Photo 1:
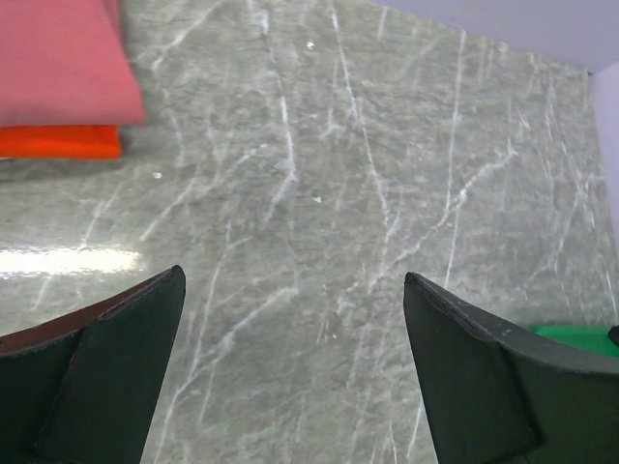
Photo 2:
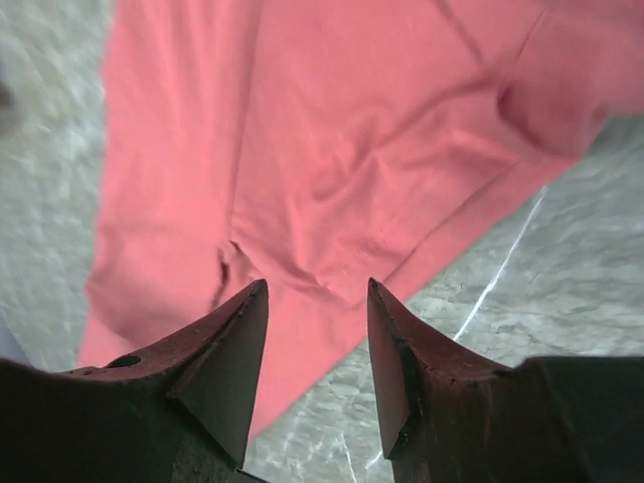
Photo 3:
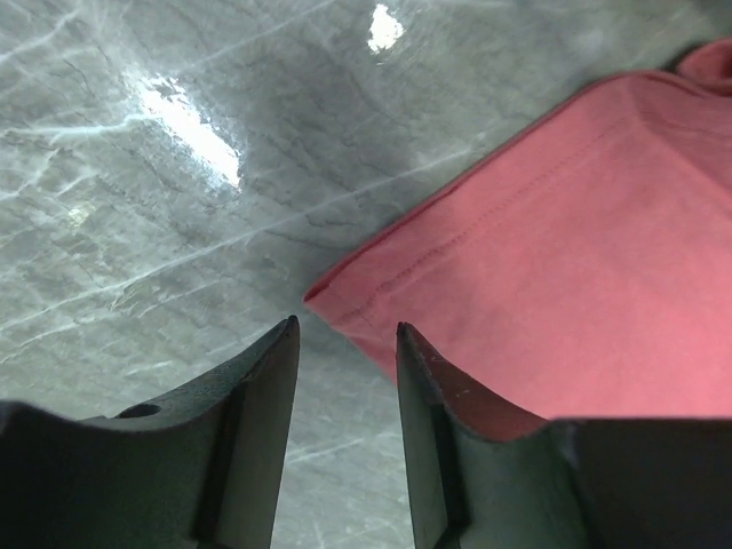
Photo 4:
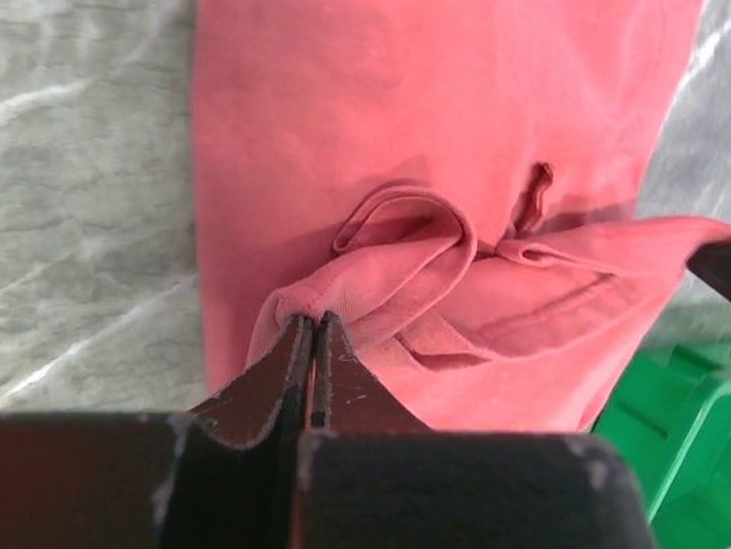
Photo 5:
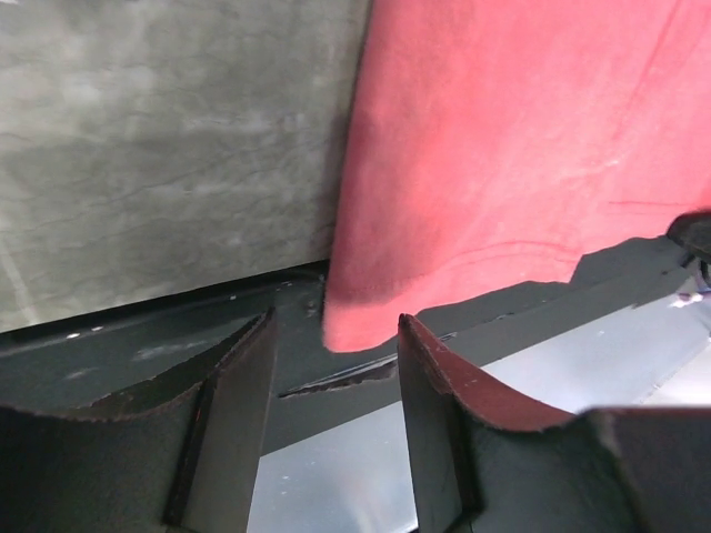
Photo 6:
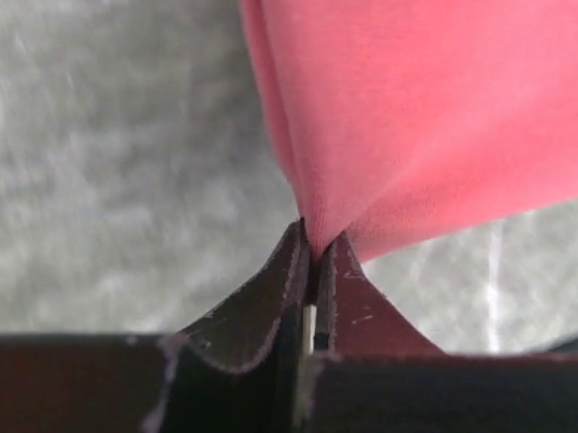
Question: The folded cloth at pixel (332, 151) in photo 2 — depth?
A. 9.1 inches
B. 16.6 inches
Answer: A

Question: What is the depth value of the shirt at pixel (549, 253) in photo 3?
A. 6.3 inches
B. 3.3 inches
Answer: A

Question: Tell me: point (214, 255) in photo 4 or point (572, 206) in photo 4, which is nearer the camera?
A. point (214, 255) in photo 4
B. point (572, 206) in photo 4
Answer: A

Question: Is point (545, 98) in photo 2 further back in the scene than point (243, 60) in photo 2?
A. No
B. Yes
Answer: A

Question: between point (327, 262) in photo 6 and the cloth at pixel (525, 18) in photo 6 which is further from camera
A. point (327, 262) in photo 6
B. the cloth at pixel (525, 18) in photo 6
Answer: B

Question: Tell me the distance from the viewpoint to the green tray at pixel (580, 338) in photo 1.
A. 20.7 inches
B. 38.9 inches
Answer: A

